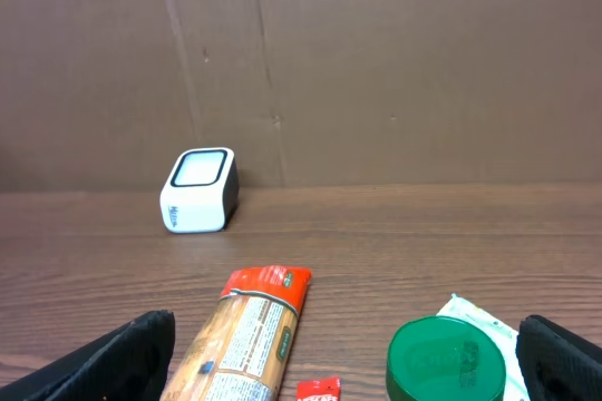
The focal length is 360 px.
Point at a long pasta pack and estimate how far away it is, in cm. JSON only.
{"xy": [231, 371], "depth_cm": 25.9}
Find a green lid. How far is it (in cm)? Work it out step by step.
Position in the image: (446, 362)
Endpoints: (388, 358), (503, 358)
Size in the image = 503 - 388 = 115 px
Physical size ≈ 6.3 cm
Distance from the camera = focal length · physical size / size in the image = 360 · 6.3 / 115 = 19.7 cm
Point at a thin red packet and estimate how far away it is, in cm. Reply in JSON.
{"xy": [328, 384], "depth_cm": 27.8}
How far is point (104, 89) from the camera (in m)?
0.618
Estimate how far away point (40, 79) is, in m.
0.624
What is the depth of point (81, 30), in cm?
57.8
